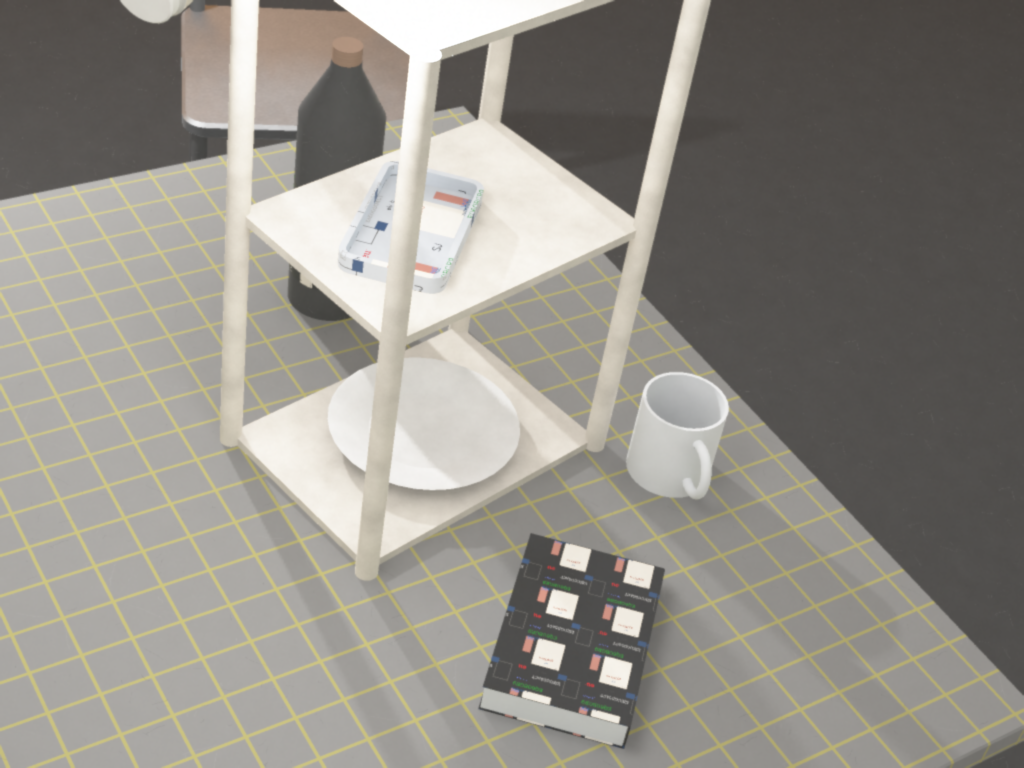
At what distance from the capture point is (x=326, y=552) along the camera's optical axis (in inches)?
59.84

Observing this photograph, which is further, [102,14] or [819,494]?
[102,14]

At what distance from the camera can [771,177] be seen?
12.569ft

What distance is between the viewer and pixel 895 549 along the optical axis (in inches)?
116.83

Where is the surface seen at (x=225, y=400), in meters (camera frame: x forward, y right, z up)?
(1.567, -0.272, -0.016)

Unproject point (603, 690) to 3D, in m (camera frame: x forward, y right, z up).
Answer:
(1.404, 0.078, -0.261)

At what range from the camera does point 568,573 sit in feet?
4.917

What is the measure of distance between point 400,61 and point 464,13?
76.39 inches

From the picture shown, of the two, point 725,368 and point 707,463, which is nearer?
point 707,463

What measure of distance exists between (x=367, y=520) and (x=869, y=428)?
1.941 metres

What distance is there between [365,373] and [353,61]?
1.023ft

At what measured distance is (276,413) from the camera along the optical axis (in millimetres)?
1636

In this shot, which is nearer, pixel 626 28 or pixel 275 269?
pixel 275 269

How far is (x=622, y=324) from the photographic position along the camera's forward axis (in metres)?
1.560

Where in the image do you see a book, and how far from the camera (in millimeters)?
[574, 641], 1440 millimeters

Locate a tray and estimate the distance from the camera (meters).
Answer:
[437, 234], 1.441 meters

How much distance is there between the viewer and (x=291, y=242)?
1.409 m

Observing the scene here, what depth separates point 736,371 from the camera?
3.283 meters

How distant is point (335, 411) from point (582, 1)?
1.793ft
